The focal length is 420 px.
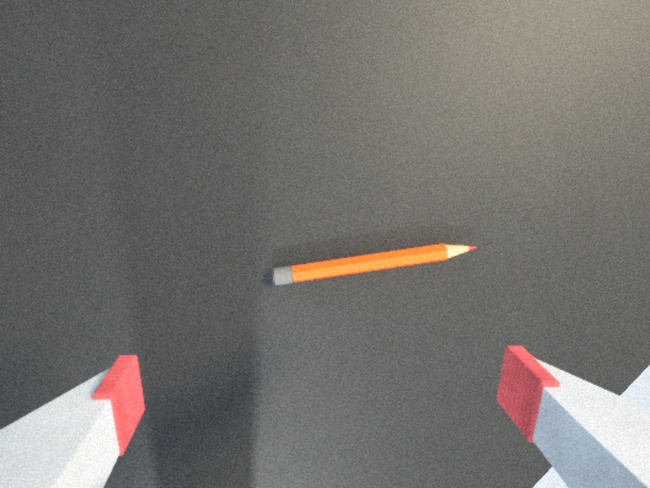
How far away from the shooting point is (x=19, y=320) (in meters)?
0.200

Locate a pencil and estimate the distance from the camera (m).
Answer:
(366, 263), 0.198 m

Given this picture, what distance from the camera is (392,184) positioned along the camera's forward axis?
0.196m

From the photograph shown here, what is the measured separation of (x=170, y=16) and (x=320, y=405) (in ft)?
0.652

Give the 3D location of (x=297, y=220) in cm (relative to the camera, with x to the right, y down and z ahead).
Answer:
(-1.3, -1.1, 19.7)

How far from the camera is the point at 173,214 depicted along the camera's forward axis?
7.53 inches

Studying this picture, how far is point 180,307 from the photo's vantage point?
0.205 m

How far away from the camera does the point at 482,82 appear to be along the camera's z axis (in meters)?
0.187

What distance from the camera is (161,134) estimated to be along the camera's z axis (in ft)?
0.593

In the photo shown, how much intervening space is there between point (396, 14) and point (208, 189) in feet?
0.352

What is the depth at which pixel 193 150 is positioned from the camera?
7.24 inches

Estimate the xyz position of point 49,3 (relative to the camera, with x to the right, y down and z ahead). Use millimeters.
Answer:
(-108, -94, 163)

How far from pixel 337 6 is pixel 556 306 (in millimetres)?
178

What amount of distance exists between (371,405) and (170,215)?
0.147 metres

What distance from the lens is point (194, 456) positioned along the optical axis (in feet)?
0.763
